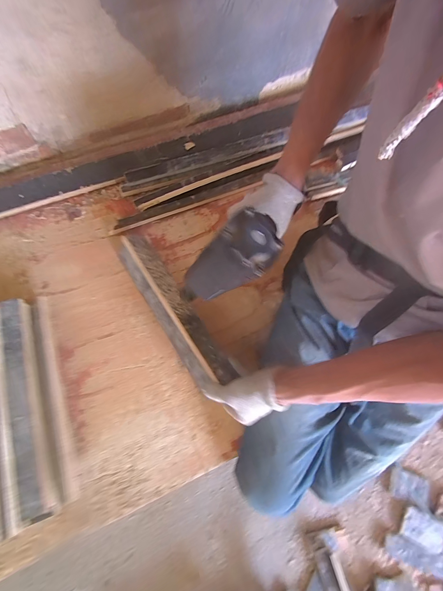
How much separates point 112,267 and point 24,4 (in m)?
0.438

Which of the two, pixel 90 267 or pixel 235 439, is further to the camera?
pixel 90 267

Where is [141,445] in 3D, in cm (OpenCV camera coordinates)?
(-15.4, 28.9, 48.0)

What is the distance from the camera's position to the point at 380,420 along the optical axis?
0.486 metres

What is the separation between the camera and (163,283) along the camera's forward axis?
52.5 cm

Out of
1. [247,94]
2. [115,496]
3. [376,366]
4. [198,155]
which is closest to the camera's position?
[376,366]

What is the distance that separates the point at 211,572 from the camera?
90.3 cm

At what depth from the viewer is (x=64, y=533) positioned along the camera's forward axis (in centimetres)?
42.4

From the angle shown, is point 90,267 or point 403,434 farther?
point 90,267

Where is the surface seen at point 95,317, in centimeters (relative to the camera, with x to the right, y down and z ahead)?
(-26.6, 4.9, 54.3)

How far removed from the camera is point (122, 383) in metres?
0.509

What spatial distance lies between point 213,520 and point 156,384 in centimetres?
83.7

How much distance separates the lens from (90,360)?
517 millimetres

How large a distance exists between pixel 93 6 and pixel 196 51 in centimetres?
22.7

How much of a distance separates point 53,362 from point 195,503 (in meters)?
0.875

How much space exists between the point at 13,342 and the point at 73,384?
13.2 centimetres

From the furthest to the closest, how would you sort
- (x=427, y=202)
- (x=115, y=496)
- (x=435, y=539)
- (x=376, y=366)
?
1. (x=435, y=539)
2. (x=115, y=496)
3. (x=376, y=366)
4. (x=427, y=202)

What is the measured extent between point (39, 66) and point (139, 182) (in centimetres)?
25.4

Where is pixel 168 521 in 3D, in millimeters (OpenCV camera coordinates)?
(-203, 876, 946)

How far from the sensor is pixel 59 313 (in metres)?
0.540

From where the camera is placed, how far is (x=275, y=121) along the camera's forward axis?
2.559 ft

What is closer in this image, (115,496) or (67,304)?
(115,496)

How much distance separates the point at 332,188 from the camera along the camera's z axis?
0.701 meters
